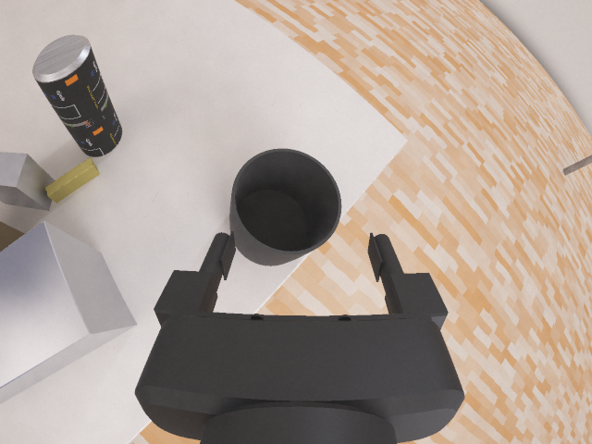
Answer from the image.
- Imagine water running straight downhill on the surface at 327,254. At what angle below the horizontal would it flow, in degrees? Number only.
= 0
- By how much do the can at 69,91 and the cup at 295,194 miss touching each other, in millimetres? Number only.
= 146
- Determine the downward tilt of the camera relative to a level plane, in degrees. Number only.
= 68
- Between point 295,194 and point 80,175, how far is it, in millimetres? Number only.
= 223
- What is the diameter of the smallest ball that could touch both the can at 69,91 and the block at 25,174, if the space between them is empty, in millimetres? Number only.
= 45
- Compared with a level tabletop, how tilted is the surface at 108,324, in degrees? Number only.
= 90
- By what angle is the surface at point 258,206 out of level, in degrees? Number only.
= 0
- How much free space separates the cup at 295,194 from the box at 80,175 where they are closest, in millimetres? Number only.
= 150
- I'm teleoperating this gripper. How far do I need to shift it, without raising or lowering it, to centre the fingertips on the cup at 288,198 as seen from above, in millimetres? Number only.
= 40
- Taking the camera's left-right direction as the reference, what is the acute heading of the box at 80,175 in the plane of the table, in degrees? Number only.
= 37
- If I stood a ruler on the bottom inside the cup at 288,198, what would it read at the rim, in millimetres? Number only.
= 77
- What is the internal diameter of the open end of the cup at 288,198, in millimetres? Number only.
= 81
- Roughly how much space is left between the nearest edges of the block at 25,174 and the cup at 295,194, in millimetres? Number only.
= 199
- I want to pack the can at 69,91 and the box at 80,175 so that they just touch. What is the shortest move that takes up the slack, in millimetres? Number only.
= 9
